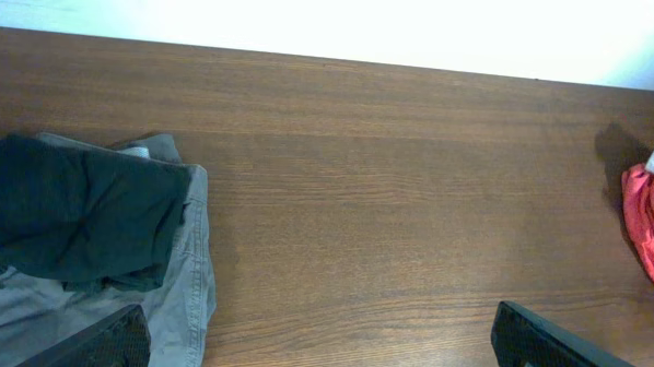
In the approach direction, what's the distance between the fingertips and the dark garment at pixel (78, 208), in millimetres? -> 205 millimetres ahead.
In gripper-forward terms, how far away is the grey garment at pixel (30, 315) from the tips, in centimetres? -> Still 15.5 centimetres.
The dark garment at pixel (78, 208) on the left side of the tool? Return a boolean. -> True
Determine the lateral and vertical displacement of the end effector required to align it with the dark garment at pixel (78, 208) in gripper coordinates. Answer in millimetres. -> The gripper should go 217 millimetres left and 74 millimetres down.
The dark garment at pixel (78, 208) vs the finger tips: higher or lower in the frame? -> In the frame, the dark garment at pixel (78, 208) appears higher than the finger tips.
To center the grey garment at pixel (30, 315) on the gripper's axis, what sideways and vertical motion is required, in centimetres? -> It's 25.2 centimetres left and 15.2 centimetres down.
